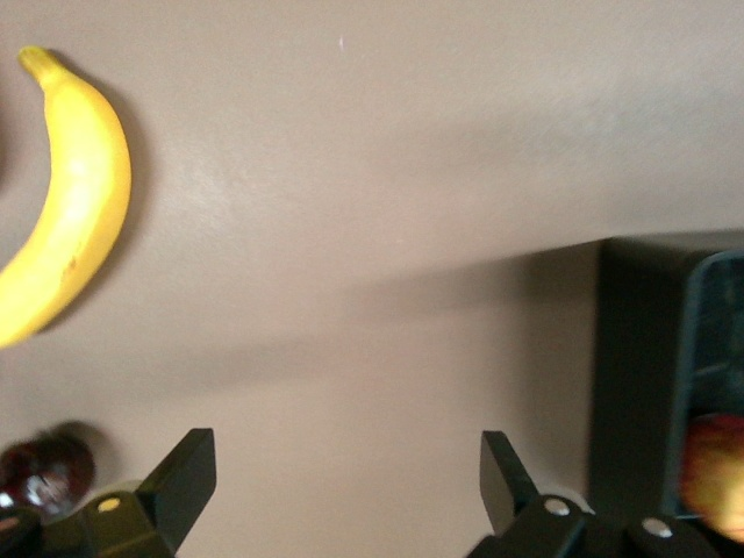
Tell me if the apple is on the right or left side of the gripper as shown in the photo.
=> Right
the spot where the apple @ (712, 481) is: what camera-relative move (left/right, up/down, forward/back) gets the banana @ (71, 241) there?
=> Right: 0.383m, down: 0.146m, forward: 0.013m
